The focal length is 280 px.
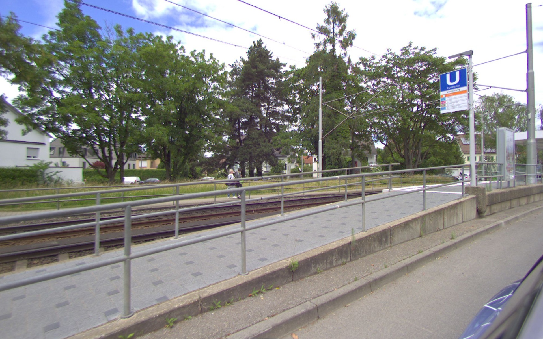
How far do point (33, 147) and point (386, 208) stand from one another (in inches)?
1727

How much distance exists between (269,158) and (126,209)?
72.6ft

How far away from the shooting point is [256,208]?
11.5m

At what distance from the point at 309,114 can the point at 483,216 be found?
25.0 metres

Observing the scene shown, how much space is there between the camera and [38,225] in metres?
8.29

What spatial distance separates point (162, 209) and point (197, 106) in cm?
1566

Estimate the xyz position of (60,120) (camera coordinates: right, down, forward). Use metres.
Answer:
(-14.36, -3.05, 19.42)

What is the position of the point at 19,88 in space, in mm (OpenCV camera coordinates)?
(-16810, -5039, 18967)

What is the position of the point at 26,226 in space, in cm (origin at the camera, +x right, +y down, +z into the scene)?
(-696, 166, 810)

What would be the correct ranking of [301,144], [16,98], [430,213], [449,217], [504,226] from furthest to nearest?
1. [301,144]
2. [16,98]
3. [504,226]
4. [449,217]
5. [430,213]

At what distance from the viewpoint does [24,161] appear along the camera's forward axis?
113ft

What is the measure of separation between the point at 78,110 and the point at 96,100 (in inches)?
70.0

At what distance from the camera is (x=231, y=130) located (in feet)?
94.3

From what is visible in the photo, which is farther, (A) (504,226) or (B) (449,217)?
(A) (504,226)

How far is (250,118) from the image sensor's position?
34203 millimetres

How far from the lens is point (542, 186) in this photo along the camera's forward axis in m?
12.1

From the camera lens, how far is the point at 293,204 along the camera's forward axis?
12.8 m

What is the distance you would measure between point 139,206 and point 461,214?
11.3 metres

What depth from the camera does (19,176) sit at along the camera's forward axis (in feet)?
99.8

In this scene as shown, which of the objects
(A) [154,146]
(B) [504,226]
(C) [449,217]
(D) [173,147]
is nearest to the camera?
(C) [449,217]

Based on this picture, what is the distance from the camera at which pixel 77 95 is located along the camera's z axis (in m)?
18.9

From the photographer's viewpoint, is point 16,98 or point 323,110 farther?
point 323,110

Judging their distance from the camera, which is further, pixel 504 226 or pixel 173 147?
pixel 173 147
